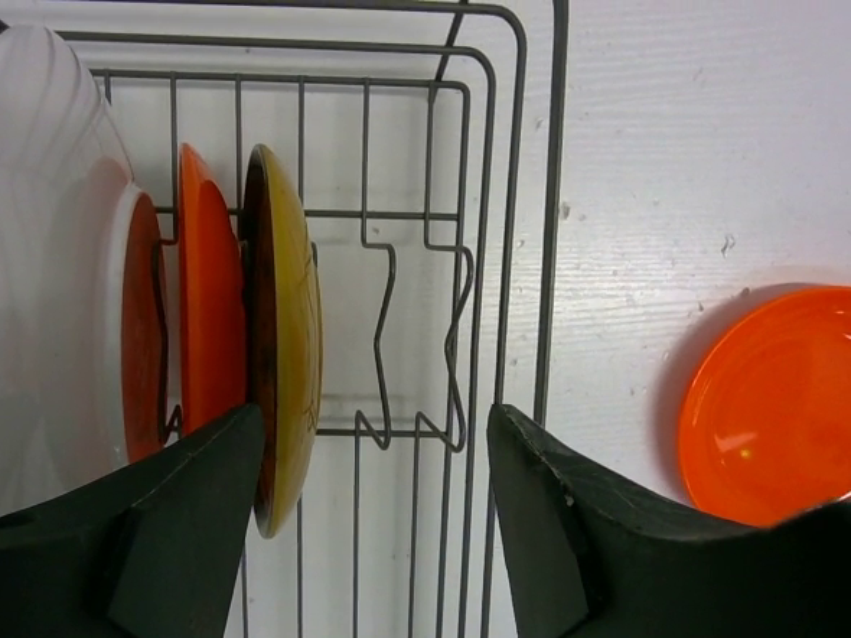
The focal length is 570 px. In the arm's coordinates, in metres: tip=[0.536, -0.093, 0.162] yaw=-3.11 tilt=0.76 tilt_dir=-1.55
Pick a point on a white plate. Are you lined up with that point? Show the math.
White plate: pixel (35, 172)
Where the gripper would land, going straight down: (381, 350)
Gap right in the picture ≈ -0.076 m
Gap up in the picture ≈ 0.061 m
Picture right, in the arm's axes = (cos(yaw), sin(yaw)) = (cos(-3.11), sin(-3.11)) = (-1.000, -0.032)
Picture up, in the arm's axes = (-sin(yaw), cos(yaw)) = (0.032, -1.000)
Move = gap right × picture right + gap up × picture up = -0.076 × (-1.000, -0.032) + 0.061 × (0.032, -1.000) = (0.078, -0.059) m
New position = tip + move = (0.536, -0.093) + (0.078, -0.059) = (0.614, -0.152) m
Distance to move = √(0.078² + (-0.059)²) = 0.098 m
Lined up (within 0.02 m)? 0.098 ≥ 0.02, so no
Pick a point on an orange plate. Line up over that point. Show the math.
Orange plate: pixel (766, 425)
Where the gripper would land, going straight down: (381, 350)
Gap right in the picture ≈ 0.206 m
Gap up in the picture ≈ -0.041 m
Picture right, in the arm's axes = (cos(yaw), sin(yaw)) = (cos(-3.11), sin(-3.11)) = (-1.000, -0.032)
Picture up, in the arm's axes = (-sin(yaw), cos(yaw)) = (0.032, -1.000)
Move = gap right × picture right + gap up × picture up = 0.206 × (-1.000, -0.032) + (-0.041) × (0.032, -1.000) = (-0.207, 0.034) m
New position = tip + move = (0.536, -0.093) + (-0.207, 0.034) = (0.329, -0.059) m
Distance to move = √((-0.207)² + 0.034²) = 0.210 m
Lined up to begin with (within 0.02 m)? 0.210 ≥ 0.02, so no
